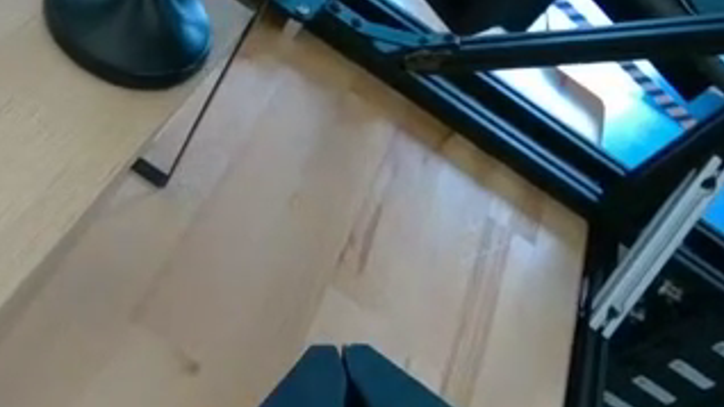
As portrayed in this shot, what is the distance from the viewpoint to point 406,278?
1.674 feet

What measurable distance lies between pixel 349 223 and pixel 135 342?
0.182 m

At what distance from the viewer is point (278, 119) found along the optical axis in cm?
53.1

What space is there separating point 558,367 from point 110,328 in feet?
1.055

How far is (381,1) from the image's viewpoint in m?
0.638

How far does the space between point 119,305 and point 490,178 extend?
337 millimetres

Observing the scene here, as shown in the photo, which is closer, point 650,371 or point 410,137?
point 410,137

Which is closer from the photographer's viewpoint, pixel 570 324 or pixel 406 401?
pixel 406 401

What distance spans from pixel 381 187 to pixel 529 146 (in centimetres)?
15.9

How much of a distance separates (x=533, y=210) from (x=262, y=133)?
0.795 feet

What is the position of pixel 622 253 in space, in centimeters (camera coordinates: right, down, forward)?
(21.3, 4.3, 64.1)

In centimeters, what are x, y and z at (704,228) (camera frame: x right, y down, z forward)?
(29.9, 2.4, 69.3)

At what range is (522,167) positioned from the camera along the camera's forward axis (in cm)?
63.8

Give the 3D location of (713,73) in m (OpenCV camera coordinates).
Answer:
(0.350, -0.129, 0.799)

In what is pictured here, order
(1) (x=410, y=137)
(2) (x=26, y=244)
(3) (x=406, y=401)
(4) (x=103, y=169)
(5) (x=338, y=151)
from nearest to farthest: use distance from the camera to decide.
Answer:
(3) (x=406, y=401), (2) (x=26, y=244), (4) (x=103, y=169), (5) (x=338, y=151), (1) (x=410, y=137)

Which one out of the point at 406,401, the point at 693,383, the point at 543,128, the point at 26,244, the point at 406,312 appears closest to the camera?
the point at 406,401

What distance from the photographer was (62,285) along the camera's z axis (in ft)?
1.238

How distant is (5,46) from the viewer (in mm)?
265

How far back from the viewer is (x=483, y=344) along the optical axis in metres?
0.515

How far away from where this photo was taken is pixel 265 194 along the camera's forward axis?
1.596ft

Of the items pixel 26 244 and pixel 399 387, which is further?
pixel 26 244

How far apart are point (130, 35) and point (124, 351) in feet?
0.579

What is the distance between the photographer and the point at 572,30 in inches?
21.82
